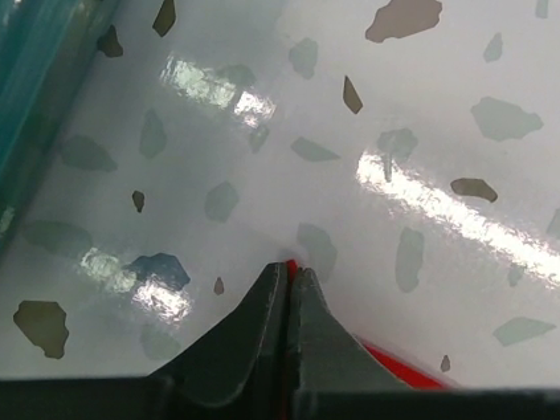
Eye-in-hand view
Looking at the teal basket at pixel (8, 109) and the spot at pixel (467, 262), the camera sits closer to the teal basket at pixel (8, 109).
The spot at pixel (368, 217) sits 0.15 metres from the camera.
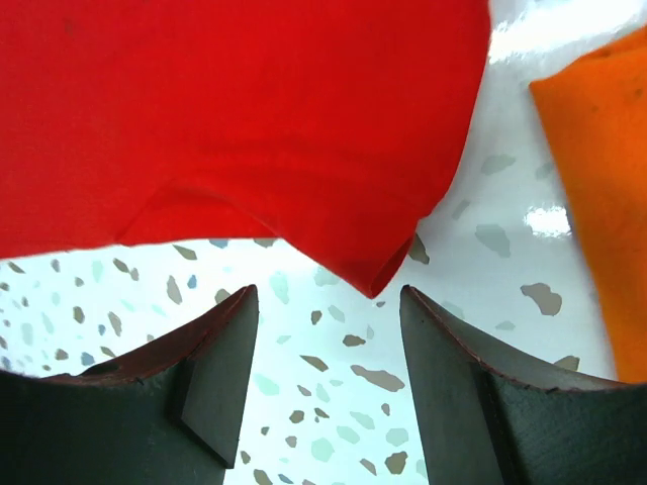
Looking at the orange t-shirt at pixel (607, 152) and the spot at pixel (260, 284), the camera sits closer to the orange t-shirt at pixel (607, 152).
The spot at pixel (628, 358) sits 0.16 metres from the camera.
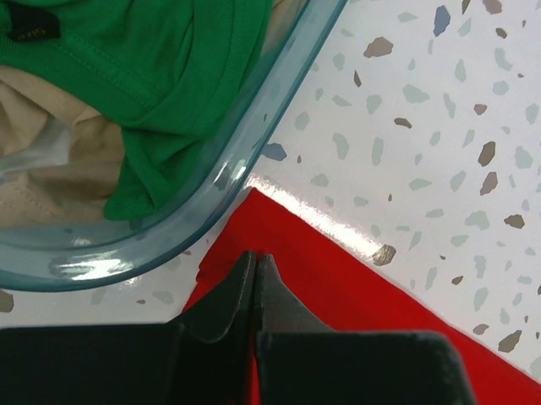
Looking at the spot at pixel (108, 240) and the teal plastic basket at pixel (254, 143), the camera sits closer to the spot at pixel (108, 240).
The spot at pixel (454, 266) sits 0.25 metres from the camera.
